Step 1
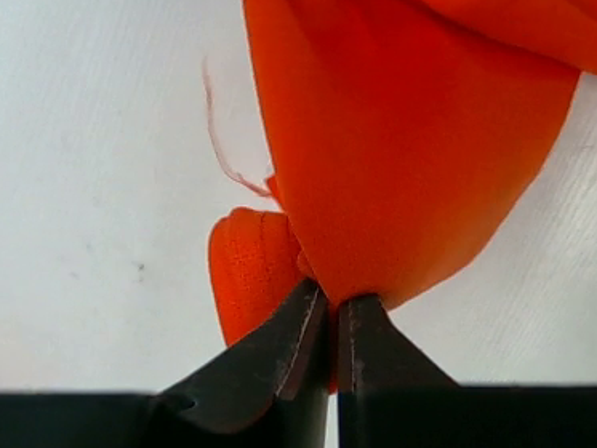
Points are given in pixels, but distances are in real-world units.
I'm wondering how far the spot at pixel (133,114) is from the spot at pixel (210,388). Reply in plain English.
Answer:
Straight-line distance, the spot at pixel (210,388) to the spot at pixel (133,114): 0.308 m.
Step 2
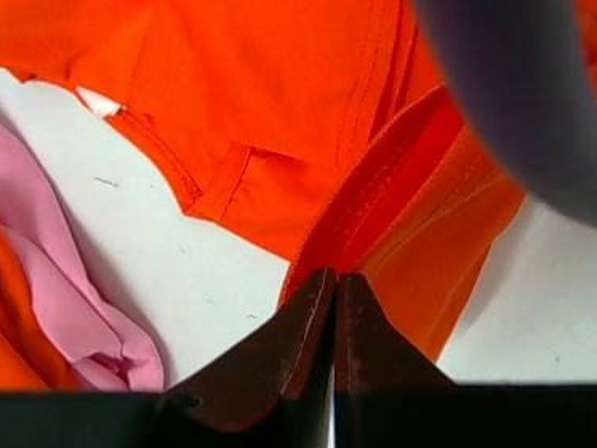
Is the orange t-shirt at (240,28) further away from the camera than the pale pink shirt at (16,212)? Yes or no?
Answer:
no
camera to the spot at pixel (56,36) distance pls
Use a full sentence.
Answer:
As far as I can tell, the spot at pixel (56,36) is 0.332 m from the camera.
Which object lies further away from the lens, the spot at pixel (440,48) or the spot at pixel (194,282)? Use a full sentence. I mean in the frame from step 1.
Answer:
Comparing how far the spot at pixel (440,48) and the spot at pixel (194,282) are from the camera, the farther is the spot at pixel (194,282).
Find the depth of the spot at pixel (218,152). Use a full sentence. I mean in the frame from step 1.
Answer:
The camera is separated from the spot at pixel (218,152) by 0.361 m.
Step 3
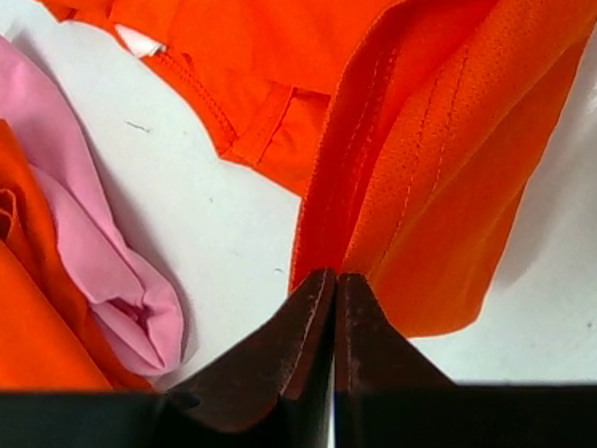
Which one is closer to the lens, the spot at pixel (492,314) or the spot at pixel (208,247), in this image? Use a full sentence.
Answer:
In the depth comparison of the spot at pixel (492,314) and the spot at pixel (208,247), the closer one is the spot at pixel (492,314).
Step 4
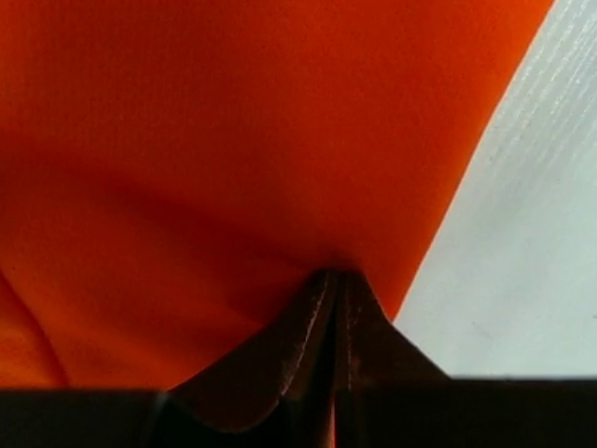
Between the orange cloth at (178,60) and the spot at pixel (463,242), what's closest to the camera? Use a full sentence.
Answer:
Out of the orange cloth at (178,60) and the spot at pixel (463,242), closest to the camera is the orange cloth at (178,60).
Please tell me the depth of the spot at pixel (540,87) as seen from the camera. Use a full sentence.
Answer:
The camera sees the spot at pixel (540,87) at a depth of 0.133 m.
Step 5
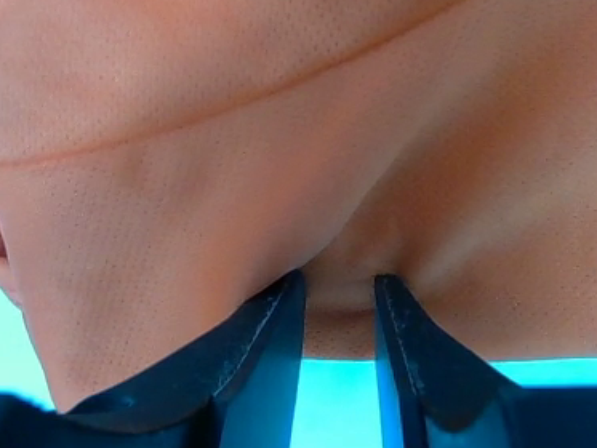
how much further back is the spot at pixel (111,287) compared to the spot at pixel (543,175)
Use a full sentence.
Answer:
The depth of the spot at pixel (111,287) exceeds that of the spot at pixel (543,175) by 0.025 m.
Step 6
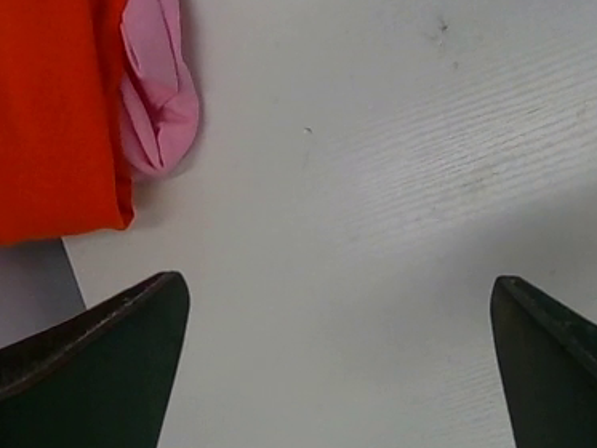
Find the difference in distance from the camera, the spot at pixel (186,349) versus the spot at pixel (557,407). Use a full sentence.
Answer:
Along the optical axis, the spot at pixel (186,349) is offset behind the spot at pixel (557,407) by 0.316 m.
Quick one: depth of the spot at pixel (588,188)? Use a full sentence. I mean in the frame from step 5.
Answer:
The camera is separated from the spot at pixel (588,188) by 0.123 m.
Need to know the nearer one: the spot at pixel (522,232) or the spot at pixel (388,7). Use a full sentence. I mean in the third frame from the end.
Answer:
Between the spot at pixel (522,232) and the spot at pixel (388,7), the one that comes first in depth is the spot at pixel (388,7).
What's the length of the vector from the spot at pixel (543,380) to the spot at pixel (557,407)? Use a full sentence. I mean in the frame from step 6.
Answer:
The Euclidean distance from the spot at pixel (543,380) to the spot at pixel (557,407) measures 0.008 m.
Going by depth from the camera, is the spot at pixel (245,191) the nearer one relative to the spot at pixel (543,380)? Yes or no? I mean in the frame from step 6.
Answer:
no
